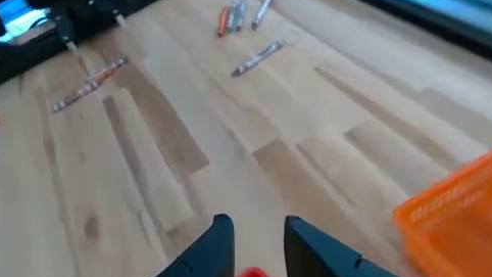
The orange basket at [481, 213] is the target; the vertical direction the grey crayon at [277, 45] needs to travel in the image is down.
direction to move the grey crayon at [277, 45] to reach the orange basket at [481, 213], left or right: right
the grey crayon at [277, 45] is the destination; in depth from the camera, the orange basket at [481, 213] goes farther
